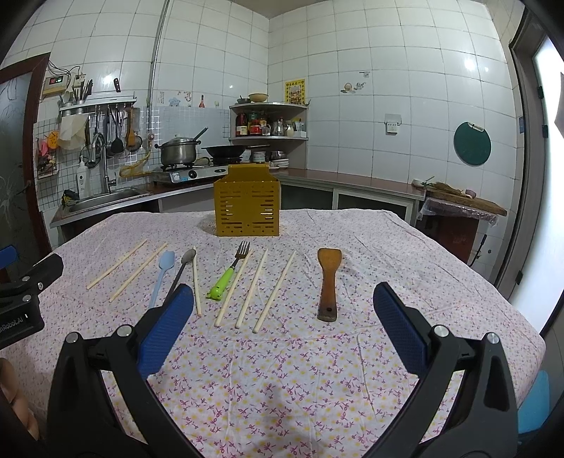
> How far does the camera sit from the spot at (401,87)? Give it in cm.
131.6 cm.
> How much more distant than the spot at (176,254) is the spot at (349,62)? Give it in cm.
109.1 cm.
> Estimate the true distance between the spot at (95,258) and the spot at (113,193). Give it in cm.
99.1 cm.
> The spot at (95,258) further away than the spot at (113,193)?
No.
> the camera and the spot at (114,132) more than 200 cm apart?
No.
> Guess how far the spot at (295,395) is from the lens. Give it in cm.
15.4 cm.
